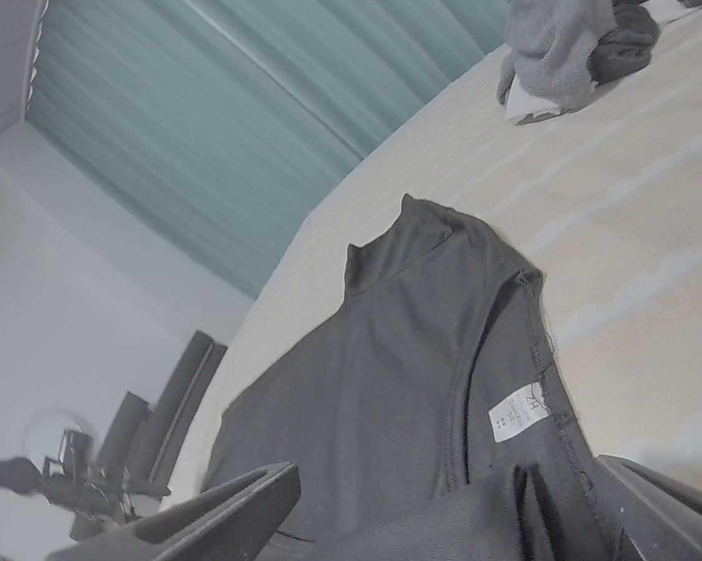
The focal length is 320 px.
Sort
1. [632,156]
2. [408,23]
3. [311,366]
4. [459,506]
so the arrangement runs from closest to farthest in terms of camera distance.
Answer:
[459,506], [632,156], [311,366], [408,23]

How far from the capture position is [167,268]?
237.1 cm

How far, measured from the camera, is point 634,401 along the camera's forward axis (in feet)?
0.296

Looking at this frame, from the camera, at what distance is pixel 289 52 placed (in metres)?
1.413

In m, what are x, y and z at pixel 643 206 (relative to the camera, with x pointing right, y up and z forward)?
(0.165, 0.048, 0.135)

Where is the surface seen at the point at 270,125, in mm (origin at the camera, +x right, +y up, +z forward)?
(-462, 832, 1703)

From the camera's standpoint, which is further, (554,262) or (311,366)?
(311,366)

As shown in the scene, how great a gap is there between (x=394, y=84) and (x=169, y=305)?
81.67 inches

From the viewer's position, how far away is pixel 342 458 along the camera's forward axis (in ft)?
0.728

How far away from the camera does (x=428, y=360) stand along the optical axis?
0.210 meters

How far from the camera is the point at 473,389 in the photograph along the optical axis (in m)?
0.166

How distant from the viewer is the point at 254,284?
268.1 centimetres

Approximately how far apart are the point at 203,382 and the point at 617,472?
2494 mm

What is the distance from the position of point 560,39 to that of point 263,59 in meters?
1.647

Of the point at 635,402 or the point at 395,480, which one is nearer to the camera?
the point at 635,402

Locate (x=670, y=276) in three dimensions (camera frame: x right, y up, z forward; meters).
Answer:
(0.146, 0.005, 0.102)

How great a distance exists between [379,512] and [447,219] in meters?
0.249

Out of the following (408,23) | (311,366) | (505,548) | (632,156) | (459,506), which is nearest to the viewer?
(505,548)

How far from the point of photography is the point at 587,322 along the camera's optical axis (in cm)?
13.1

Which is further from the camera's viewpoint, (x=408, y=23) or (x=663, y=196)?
(x=408, y=23)

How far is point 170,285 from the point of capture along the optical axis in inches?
92.60

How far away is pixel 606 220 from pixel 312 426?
0.958 ft

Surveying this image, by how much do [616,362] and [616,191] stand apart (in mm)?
122
